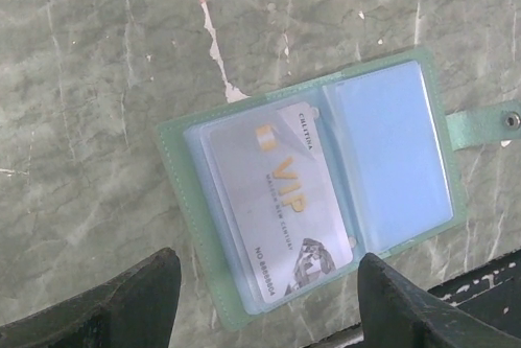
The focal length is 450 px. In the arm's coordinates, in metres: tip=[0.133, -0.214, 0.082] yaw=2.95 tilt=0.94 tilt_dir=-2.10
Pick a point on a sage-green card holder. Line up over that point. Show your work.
Sage-green card holder: at (313, 172)
Where the gripper would land: (208, 238)
Offset right in the picture ~ 0.048 m
Offset up in the picture ~ 0.032 m
Picture right, in the arm's axes = (cos(yaw), sin(yaw)) = (cos(2.95), sin(2.95)) = (-0.982, 0.190)
Picture up, in the arm's axes = (-sin(yaw), cos(yaw)) = (-0.190, -0.982)
Move = offset right * picture right + offset up * picture up = 0.048 * (-0.982, 0.190) + 0.032 * (-0.190, -0.982) = (-0.053, -0.022) m
Target = tip + move = (0.133, -0.214) + (-0.053, -0.022) = (0.080, -0.236) m
Distance to move = sqrt((-0.053)**2 + (-0.022)**2) = 0.057 m
Lined up already (within 0.02 m)? 0.057 >= 0.02, so no
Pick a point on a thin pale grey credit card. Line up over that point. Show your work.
Thin pale grey credit card: at (266, 152)
Where the gripper would land: (208, 238)
Offset right in the picture ~ 0.023 m
Offset up in the picture ~ 0.041 m
Picture right, in the arm's axes = (cos(yaw), sin(yaw)) = (cos(2.95), sin(2.95)) = (-0.982, 0.190)
Picture up, in the arm's axes = (-sin(yaw), cos(yaw)) = (-0.190, -0.982)
Move = offset right * picture right + offset up * picture up = 0.023 * (-0.982, 0.190) + 0.041 * (-0.190, -0.982) = (-0.030, -0.036) m
Target = tip + move = (0.133, -0.214) + (-0.030, -0.036) = (0.103, -0.250) m
Distance to move = sqrt((-0.030)**2 + (-0.036)**2) = 0.047 m
Lined up already (within 0.02 m)? 0.047 >= 0.02, so no
